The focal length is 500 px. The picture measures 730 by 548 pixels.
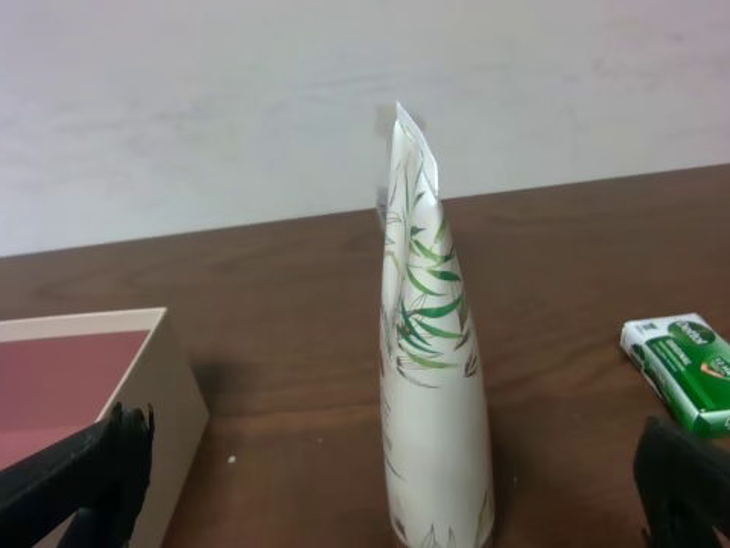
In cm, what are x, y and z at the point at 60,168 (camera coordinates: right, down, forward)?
(-34.0, -11.8, 56.7)

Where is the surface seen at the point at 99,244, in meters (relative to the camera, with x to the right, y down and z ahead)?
(-0.324, -0.036, 0.619)

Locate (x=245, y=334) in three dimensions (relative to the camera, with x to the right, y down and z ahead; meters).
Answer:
(-0.099, 0.050, 0.421)

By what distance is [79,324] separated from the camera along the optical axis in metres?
0.299

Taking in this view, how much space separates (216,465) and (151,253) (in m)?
0.343

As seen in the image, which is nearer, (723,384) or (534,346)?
(723,384)

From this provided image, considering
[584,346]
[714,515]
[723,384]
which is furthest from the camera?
[584,346]

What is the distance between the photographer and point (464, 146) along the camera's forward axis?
22.36 inches

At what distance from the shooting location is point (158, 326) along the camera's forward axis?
283mm

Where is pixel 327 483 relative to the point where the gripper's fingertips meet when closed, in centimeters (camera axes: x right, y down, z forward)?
(-2.6, 8.6, 19.1)

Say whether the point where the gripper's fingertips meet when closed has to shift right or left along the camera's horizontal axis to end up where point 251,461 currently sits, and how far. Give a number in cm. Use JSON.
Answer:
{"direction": "left", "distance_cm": 7.4}

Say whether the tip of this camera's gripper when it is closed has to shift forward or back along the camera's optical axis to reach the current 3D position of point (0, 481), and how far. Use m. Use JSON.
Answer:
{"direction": "back", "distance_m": 0.028}

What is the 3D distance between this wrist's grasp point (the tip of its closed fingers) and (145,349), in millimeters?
207

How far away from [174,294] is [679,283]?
1.517 feet

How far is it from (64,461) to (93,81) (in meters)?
0.553

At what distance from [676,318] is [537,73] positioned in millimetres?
325

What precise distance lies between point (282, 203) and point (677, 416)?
0.456 m

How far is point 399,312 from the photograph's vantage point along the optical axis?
0.168 metres

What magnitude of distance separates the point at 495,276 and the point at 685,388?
0.197 m

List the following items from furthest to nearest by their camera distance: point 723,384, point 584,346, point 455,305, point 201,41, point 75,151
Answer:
point 75,151 → point 201,41 → point 584,346 → point 723,384 → point 455,305

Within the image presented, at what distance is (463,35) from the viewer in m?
0.506

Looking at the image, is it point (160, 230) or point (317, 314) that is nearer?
point (317, 314)

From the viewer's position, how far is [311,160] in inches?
22.41

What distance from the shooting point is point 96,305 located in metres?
0.496

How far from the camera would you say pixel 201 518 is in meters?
0.278

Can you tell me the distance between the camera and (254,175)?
1.893ft

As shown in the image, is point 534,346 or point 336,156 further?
point 336,156
